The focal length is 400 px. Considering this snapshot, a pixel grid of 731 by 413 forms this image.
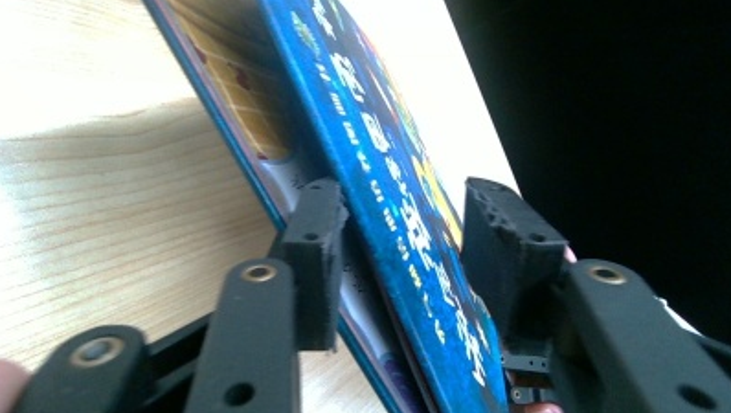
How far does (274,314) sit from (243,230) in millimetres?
170

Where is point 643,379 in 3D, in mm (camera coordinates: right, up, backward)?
(35, -22, -50)

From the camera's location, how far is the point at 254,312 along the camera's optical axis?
0.064 m

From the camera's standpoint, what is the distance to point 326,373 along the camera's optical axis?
237mm

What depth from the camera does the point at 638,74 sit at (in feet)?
3.002

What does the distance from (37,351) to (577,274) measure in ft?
0.589

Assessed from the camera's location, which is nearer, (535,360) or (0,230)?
(0,230)

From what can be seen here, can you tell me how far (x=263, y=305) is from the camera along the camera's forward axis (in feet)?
0.215

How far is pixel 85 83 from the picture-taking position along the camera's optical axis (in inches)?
7.23

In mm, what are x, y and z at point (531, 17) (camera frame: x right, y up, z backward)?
(447, 508, -1061)

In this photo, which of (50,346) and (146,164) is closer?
(50,346)

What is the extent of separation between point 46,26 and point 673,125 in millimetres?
1105

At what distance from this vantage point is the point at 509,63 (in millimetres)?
1119

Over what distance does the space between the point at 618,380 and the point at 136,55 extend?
0.785 feet

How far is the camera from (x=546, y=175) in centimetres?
109.5

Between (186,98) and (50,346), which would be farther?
(186,98)

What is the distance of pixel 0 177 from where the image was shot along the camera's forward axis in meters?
0.151
